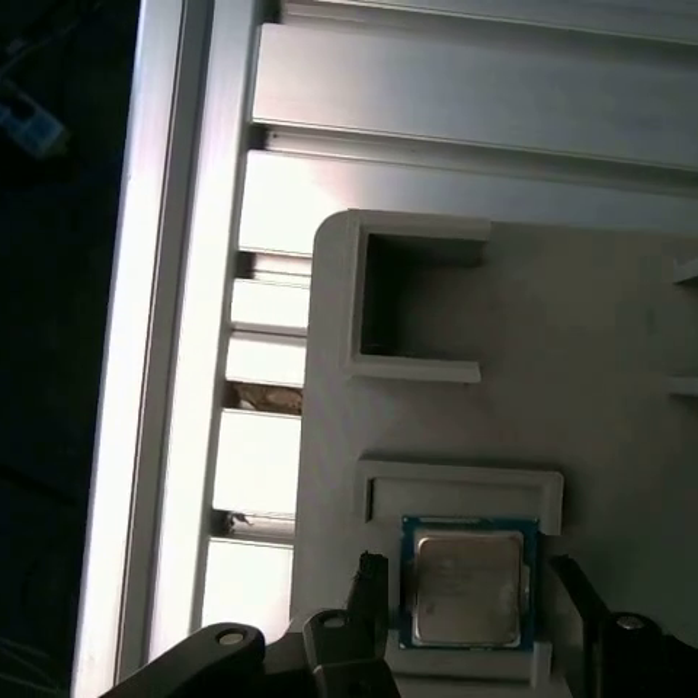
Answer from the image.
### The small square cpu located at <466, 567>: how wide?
Probably around 3.6 cm.

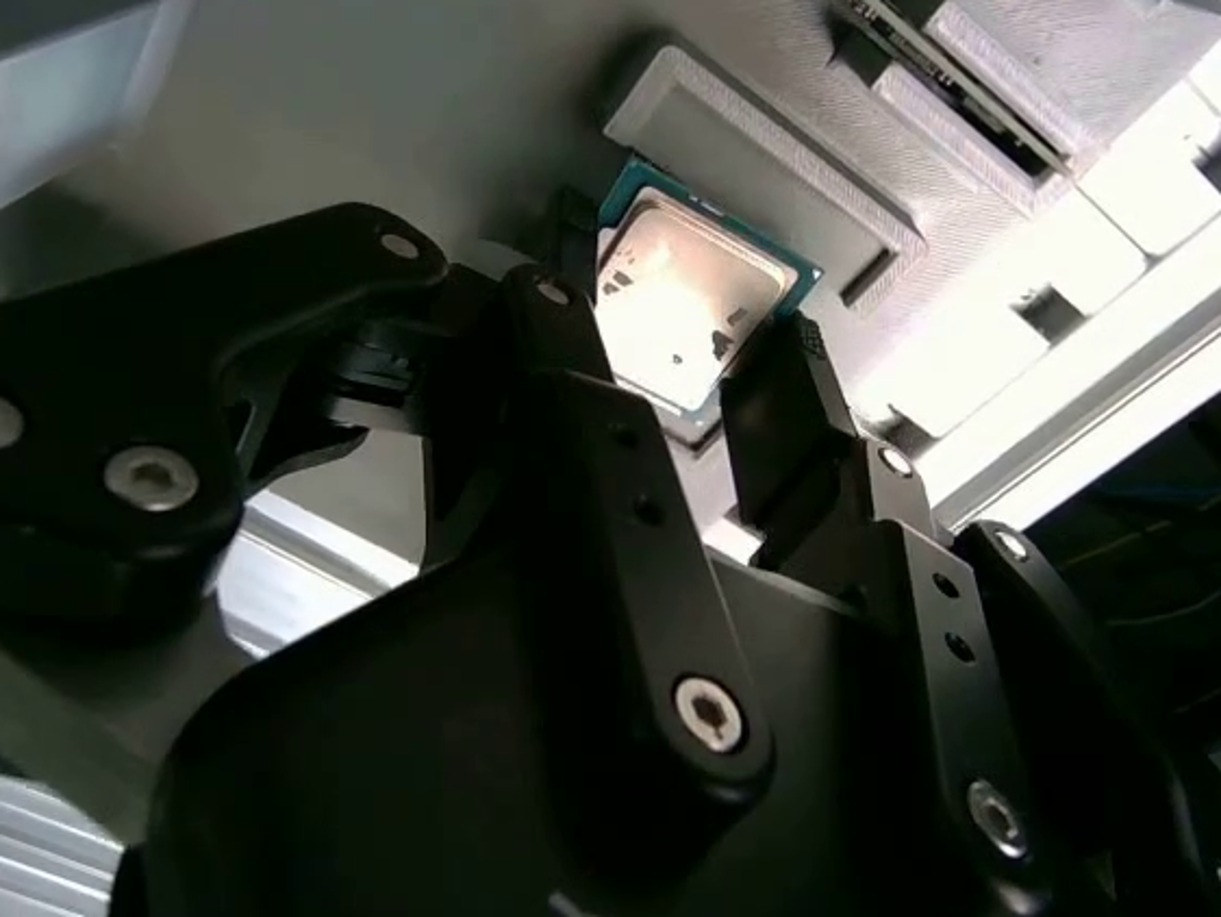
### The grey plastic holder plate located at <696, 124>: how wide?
Probably around 1.7 cm.

